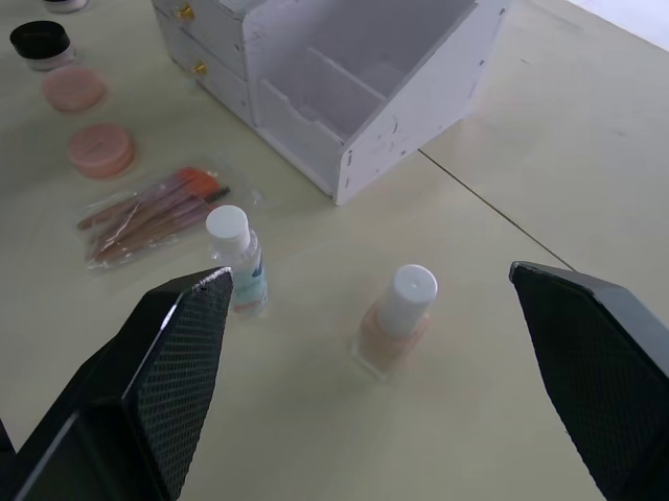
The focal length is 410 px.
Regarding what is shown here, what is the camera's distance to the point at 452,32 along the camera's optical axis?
0.309m

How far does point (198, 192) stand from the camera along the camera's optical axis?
0.366 metres

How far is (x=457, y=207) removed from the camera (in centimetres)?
38.6

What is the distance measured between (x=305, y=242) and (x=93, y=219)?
180mm

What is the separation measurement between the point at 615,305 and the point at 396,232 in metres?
0.296

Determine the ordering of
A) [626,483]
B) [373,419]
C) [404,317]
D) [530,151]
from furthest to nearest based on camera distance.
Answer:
[530,151] → [373,419] → [404,317] → [626,483]

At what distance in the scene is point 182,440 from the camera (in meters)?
0.070

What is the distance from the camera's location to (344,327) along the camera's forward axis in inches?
12.26

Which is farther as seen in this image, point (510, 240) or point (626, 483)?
point (510, 240)

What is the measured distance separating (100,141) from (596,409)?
42.2 cm

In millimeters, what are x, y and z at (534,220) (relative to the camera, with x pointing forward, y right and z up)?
(383, 190, 22)

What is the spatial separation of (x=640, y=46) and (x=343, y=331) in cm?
58.3

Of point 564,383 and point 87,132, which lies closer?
point 564,383

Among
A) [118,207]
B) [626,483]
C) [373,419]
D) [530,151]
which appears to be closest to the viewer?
[626,483]

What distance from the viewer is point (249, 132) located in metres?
0.416

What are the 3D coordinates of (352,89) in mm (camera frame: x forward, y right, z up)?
(351, 18, 132)

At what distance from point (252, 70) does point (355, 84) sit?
87 millimetres

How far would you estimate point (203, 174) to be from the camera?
377 mm

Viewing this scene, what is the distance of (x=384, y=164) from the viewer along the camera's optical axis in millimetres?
382

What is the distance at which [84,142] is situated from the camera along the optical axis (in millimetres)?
376

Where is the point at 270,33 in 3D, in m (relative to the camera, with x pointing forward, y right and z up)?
(0.329, -0.050, 0.169)

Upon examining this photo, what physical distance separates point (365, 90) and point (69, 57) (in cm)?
34.2
